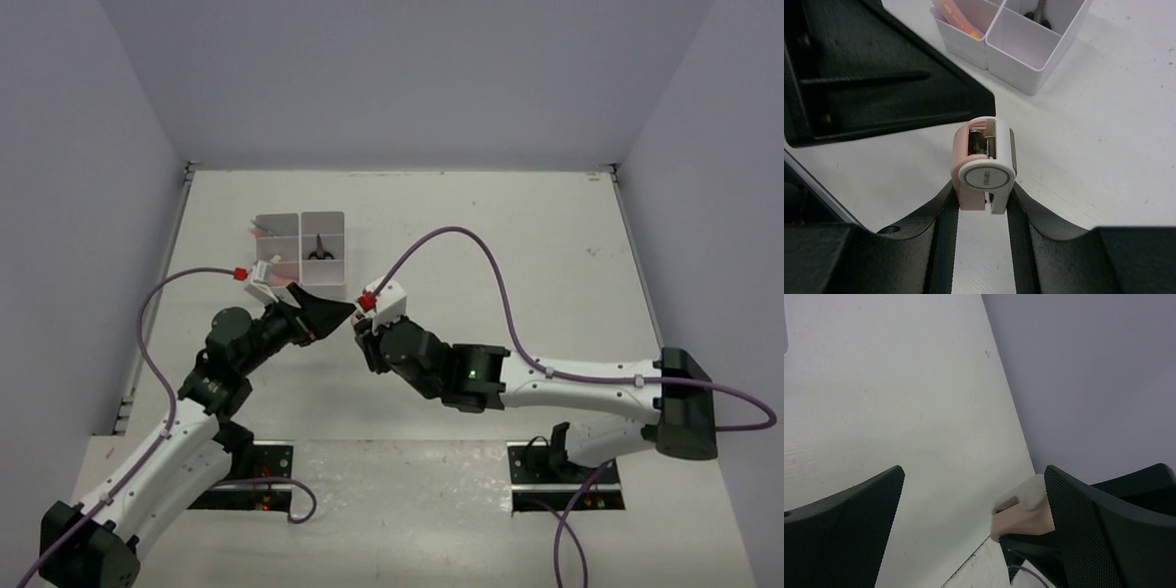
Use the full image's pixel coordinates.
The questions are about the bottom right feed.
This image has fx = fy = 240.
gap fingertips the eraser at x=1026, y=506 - 47 millimetres
